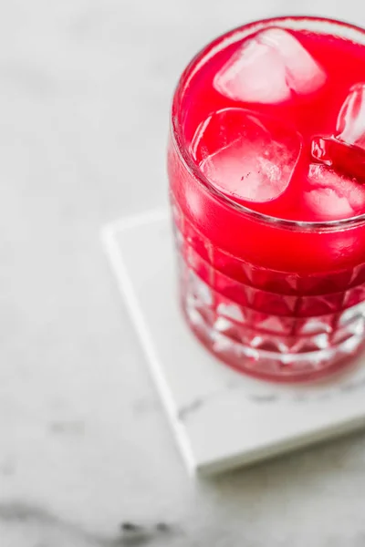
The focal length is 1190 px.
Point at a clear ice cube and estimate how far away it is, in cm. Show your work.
Position in the image: (269, 69)
Edges: (214, 77), (317, 63)
Size in the image = √((317 − 214)² + (77 − 63)²) = 104 px
Real size ≈ 3.5 cm
Depth = focal length × real size ÷ size in the image = 1190 × 3.5 ÷ 104 = 40.0 cm
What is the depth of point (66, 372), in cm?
44.9
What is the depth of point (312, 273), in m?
0.38
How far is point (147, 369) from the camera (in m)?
0.45
